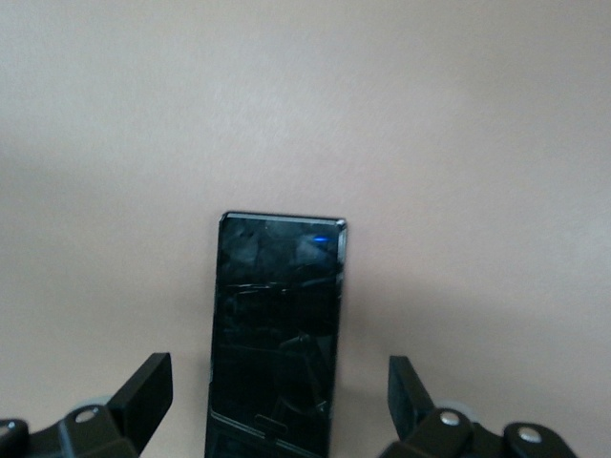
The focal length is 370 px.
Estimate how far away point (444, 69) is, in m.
0.206
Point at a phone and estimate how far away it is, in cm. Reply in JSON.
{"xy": [279, 261], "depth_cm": 20.2}
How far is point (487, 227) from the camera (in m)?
0.209
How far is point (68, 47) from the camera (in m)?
0.212
